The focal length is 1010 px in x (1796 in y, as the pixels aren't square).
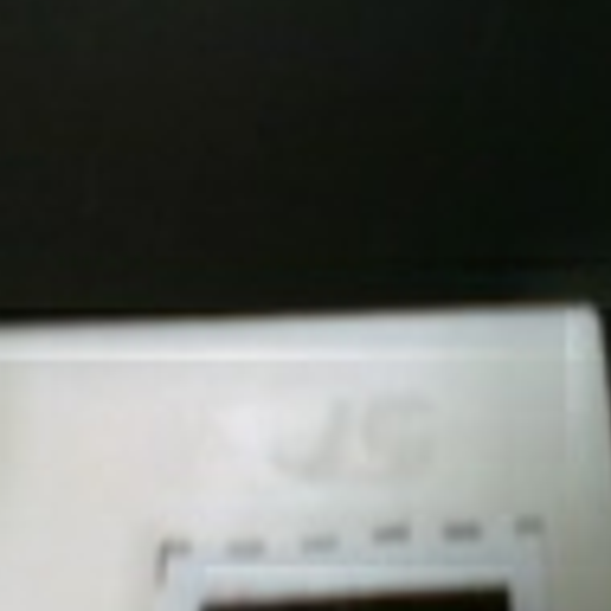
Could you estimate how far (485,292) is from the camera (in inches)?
3.64

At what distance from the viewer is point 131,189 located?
9.1cm

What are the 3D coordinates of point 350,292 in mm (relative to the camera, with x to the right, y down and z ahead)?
(4, -1, 93)

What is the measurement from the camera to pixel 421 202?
0.294ft

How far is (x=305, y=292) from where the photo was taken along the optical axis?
9.3cm

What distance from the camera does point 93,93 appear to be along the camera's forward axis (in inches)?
3.45

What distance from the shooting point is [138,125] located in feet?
0.290

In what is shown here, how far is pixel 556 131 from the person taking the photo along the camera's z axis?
3.42 inches

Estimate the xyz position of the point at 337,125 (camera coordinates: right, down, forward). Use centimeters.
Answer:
(0.3, -0.9, 8.8)

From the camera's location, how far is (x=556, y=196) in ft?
0.292

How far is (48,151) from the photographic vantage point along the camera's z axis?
0.294 feet

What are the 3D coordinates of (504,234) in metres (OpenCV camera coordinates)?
(0.018, -0.004, 0.090)
